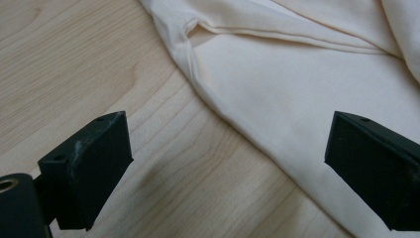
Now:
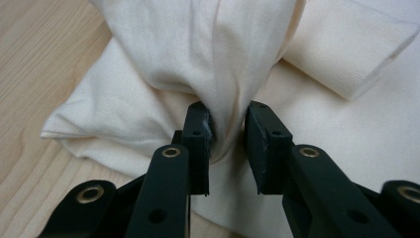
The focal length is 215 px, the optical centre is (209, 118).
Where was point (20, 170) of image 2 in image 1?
[130, 100]
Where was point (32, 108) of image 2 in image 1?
[146, 47]
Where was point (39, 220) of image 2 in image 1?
[146, 153]
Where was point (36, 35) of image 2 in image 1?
out of view
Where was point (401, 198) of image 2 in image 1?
on the gripper
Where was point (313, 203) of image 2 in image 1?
on the gripper
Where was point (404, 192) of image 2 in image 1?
on the gripper
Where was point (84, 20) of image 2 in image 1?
out of view
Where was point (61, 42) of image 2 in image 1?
out of view
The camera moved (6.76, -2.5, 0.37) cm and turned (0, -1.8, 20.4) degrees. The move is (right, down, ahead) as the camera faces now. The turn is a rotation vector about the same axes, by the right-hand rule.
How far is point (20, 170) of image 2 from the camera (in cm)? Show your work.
In image 1: (130, 100)
Lens distortion: small
With the camera's turn undone = (130, 100) rotated by (0, 1.8, -20.4) degrees = (136, 127)
Disparity in x = 136 − 20 = 116 px
Pixels from centre = 136 − 209 = -73 px
Depth = (focal length × move right − pixels from centre × move ahead) ÷ disparity = (215 × 6.76 − (-73) × 0.37) ÷ 116 = (1453.4 − (-27.01)) ÷ 116 = 1480.41 ÷ 116 = 12.8 cm
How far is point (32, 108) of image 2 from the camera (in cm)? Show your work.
In image 1: (146, 47)
Lens distortion: small
With the camera's turn undone = (146, 47) rotated by (0, 1.8, -20.4) degrees = (133, 73)
Disparity in x = 133 − 32 = 101 px
Pixels from centre = 133 − 209 = -76 px
Depth = (focal length × move right − pixels from centre × move ahead) ÷ disparity = (215 × 6.76 − (-76) × 0.37) ÷ 101 = (1453.4 − (-28.12)) ÷ 101 = 1481.52 ÷ 101 = 14.7 cm
